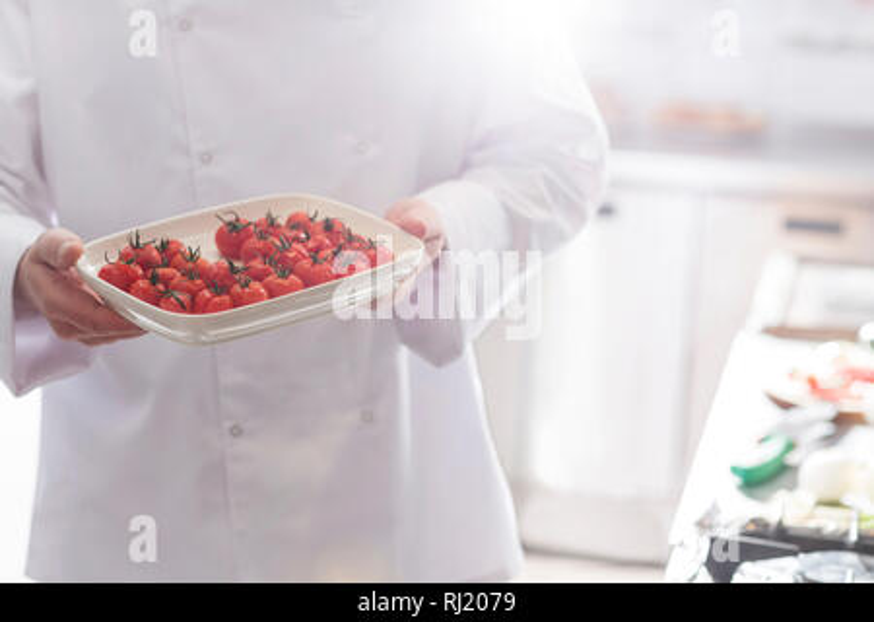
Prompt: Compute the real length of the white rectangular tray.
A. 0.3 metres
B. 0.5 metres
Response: A

